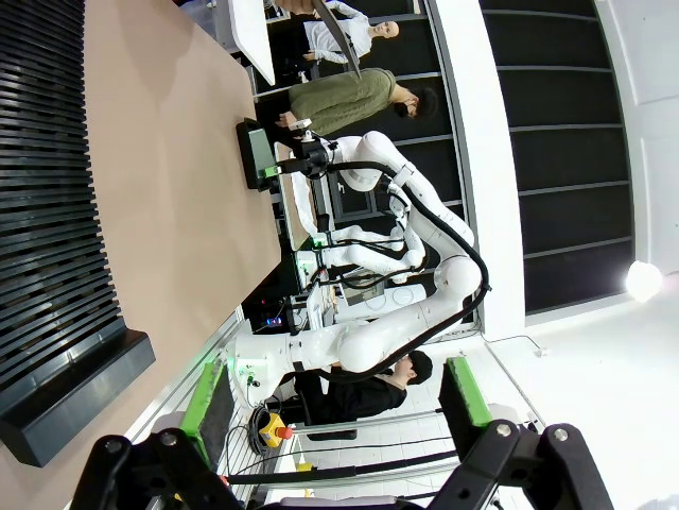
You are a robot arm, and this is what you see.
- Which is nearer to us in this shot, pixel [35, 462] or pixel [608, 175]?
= pixel [35, 462]
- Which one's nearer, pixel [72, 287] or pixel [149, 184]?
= pixel [72, 287]
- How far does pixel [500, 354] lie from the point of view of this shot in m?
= 4.64
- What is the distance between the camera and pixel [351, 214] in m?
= 4.96
